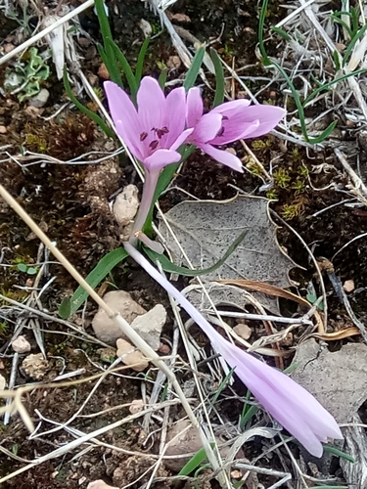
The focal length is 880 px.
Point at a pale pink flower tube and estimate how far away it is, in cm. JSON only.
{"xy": [261, 379], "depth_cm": 20.5}
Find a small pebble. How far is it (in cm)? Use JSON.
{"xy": [126, 205], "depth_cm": 23.1}
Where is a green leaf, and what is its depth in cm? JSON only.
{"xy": [187, 270], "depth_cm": 21.8}
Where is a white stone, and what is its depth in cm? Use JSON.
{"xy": [120, 307], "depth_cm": 22.6}
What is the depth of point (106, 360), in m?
0.225
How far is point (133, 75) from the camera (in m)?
0.218
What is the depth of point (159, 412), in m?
0.224
